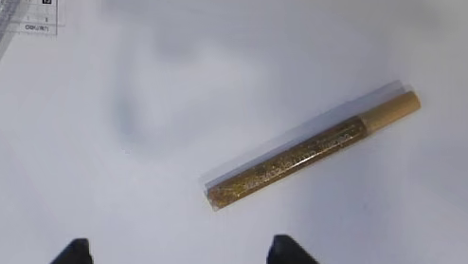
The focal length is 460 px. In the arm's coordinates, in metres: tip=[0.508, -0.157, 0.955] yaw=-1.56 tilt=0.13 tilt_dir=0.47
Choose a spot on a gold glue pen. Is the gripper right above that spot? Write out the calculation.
Gold glue pen: pixel (354, 129)
Going straight down, the gripper lands at: (186, 110)
Offset right in the image ≈ 0.095 m
Offset up in the image ≈ -0.007 m
Image right, in the arm's axes = (cos(yaw), sin(yaw)) = (cos(-1.56), sin(-1.56)) = (0.011, -1.000)
Image up, in the arm's axes = (-sin(yaw), cos(yaw)) = (1.000, 0.011)
Move = offset right × image right + offset up × image up = 0.095 × (0.011, -1.000) + (-0.007) × (1.000, 0.011) = (-0.006, -0.095) m
Target = tip + move = (0.508, -0.157) + (-0.006, -0.095) = (0.502, -0.252) m
Length of the move = √((-0.006)² + (-0.095)²) = 0.095 m
Lined up (within 0.02 m)? 0.095 ≥ 0.02, so no
